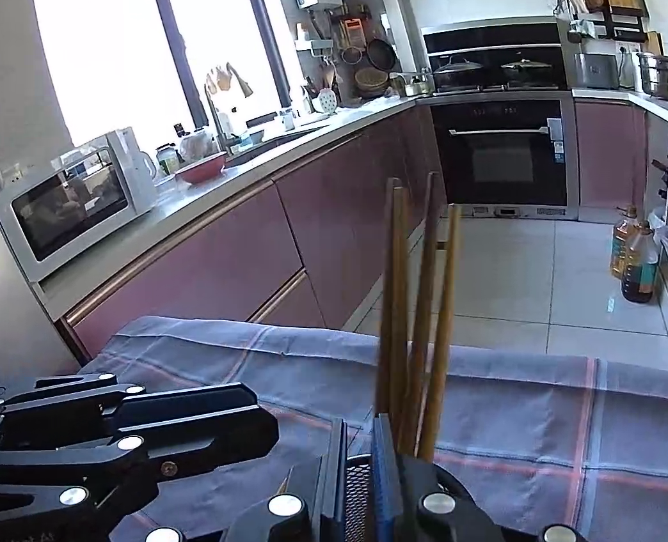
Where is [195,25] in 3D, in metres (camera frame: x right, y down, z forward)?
(-0.720, -1.305, 1.668)

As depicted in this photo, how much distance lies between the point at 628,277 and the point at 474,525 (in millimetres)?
1745

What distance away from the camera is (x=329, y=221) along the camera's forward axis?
145.4cm

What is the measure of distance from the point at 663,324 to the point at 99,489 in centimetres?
174.0

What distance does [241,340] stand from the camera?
435mm

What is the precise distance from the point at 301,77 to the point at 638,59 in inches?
74.38

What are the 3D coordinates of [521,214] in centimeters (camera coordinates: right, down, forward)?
(112.5, -37.6, 218.4)

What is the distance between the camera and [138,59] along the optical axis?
1.415 m

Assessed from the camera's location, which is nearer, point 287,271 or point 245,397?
point 245,397

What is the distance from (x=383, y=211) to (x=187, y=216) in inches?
45.31

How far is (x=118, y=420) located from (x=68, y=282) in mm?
722

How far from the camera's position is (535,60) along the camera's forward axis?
1931 mm

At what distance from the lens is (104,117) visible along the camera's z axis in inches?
51.46

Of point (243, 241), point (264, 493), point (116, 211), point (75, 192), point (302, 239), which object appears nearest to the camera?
point (264, 493)

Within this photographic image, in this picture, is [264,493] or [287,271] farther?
[287,271]

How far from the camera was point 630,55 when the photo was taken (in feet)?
5.371

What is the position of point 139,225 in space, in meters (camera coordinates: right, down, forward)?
(-0.468, -0.125, 0.870)

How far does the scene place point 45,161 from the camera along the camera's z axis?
102.7 centimetres

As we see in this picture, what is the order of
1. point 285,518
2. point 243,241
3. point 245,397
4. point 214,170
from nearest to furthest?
1. point 285,518
2. point 245,397
3. point 243,241
4. point 214,170

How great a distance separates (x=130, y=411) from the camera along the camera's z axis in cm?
11.8

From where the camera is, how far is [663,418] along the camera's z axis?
0.630 feet

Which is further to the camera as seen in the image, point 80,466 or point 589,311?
point 589,311

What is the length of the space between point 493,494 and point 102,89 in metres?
1.755
